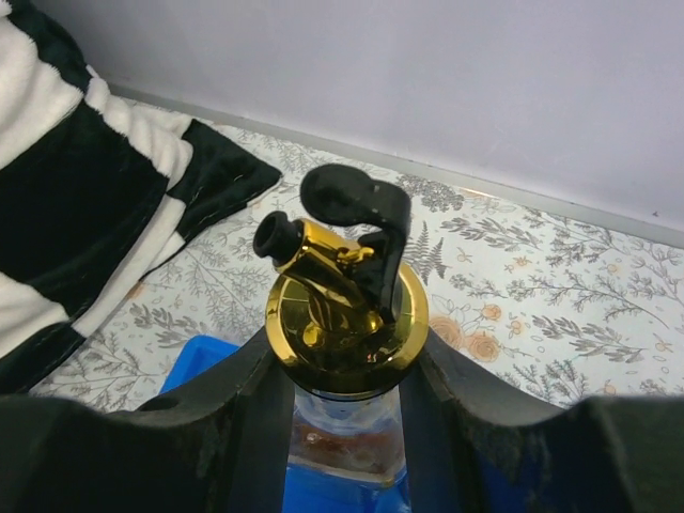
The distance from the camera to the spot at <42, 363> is 406 mm.
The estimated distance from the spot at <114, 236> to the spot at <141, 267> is 42 mm.
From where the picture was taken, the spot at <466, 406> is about 70 mm away.
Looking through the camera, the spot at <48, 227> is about 390 mm away.
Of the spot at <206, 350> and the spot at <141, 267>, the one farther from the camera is the spot at <141, 267>.
